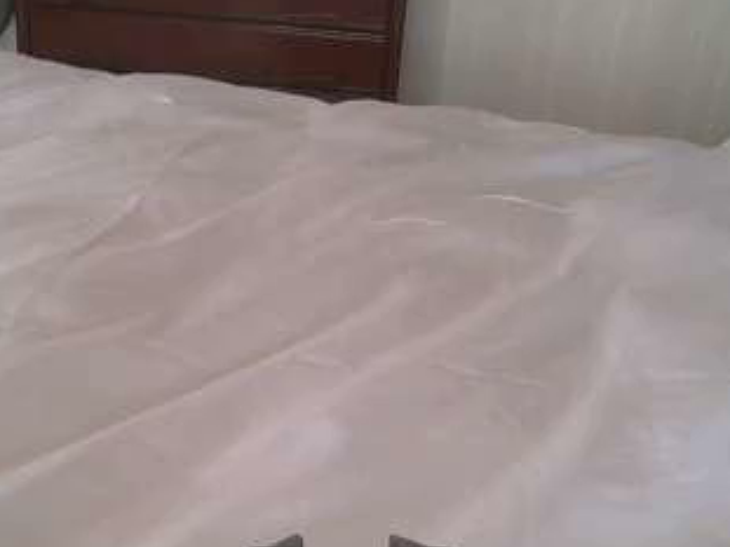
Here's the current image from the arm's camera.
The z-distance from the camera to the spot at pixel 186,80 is 120.5 cm.
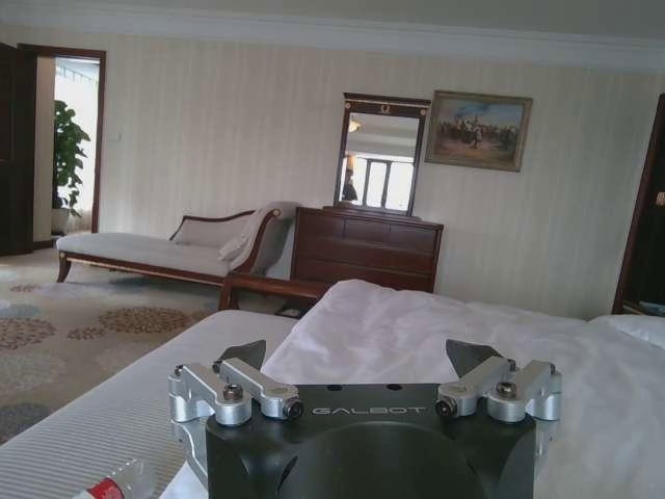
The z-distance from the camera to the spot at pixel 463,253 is 361.9 cm.
